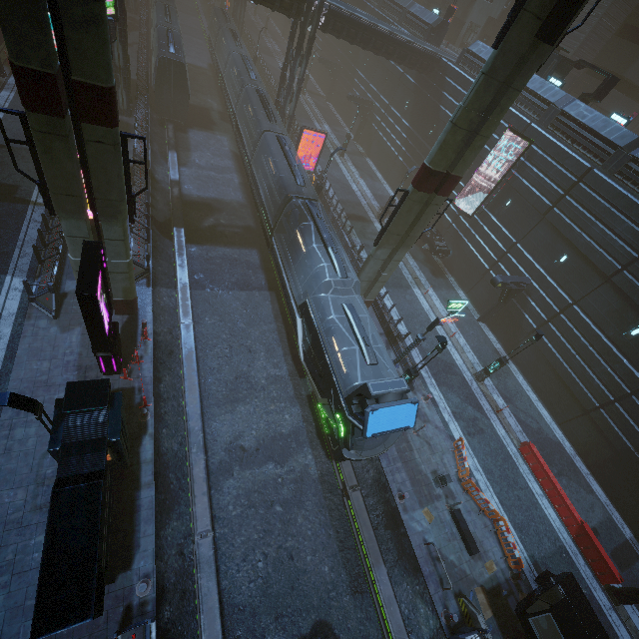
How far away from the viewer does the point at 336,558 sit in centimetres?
1369

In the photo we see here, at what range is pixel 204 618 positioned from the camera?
10.7 metres

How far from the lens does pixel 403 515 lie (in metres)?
14.7

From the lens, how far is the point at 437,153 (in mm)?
13852

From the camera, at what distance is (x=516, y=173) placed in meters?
24.1

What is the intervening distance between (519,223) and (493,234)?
204 cm

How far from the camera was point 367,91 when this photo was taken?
133 feet

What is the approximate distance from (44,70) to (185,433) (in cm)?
1325

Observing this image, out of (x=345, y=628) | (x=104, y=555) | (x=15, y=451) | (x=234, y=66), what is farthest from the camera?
(x=234, y=66)

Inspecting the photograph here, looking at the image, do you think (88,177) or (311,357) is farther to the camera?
(311,357)

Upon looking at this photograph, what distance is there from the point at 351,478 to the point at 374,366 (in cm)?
543

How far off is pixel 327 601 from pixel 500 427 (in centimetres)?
1403

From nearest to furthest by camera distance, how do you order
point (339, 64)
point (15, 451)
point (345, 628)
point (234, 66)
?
point (15, 451), point (345, 628), point (234, 66), point (339, 64)

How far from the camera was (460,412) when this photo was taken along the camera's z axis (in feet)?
64.7

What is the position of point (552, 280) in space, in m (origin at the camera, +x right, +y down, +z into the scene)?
(16.17, -2.73, 22.16)

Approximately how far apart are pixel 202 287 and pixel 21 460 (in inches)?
462

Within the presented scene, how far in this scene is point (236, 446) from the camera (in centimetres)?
1504

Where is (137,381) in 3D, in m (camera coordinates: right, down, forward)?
(-8.11, 2.78, 14.23)

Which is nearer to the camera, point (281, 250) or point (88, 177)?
point (88, 177)

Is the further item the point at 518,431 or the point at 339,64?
the point at 339,64

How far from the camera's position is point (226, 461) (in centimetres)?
1450

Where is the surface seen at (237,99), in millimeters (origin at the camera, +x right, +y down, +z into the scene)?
(-8133, -21738, 31547)

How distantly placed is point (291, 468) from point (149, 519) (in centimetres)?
610
